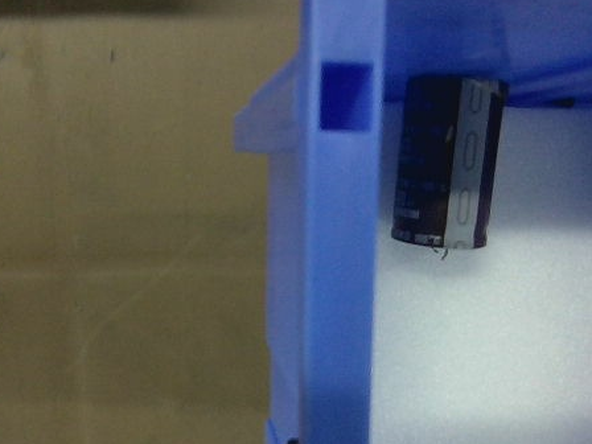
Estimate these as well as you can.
closest between the spot at pixel (509, 333) and the spot at pixel (157, 138): spot at pixel (509, 333)
estimated depth of the spot at pixel (188, 227) (inches): 13.9
the spot at pixel (86, 127) depth value (inches): 13.3
the spot at pixel (485, 272) depth (from camera) (inches): 9.5
the spot at pixel (157, 138) distance from the spot at pixel (86, 127) (inches): 1.5
sensor-to-spot at pixel (41, 334) distance (inches): 14.0
